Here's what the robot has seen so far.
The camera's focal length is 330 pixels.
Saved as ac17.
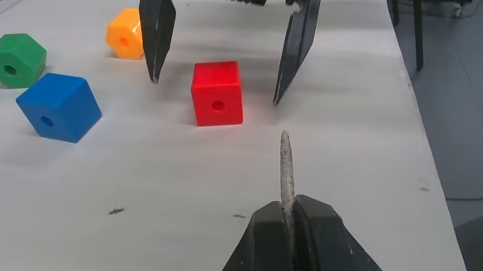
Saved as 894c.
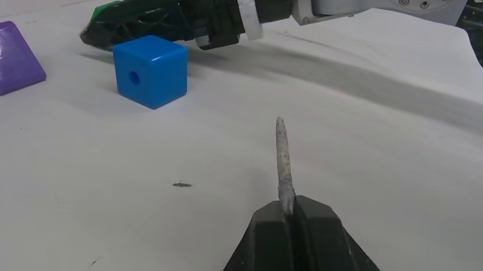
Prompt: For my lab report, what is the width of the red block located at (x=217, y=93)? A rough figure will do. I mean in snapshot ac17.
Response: 0.03 metres

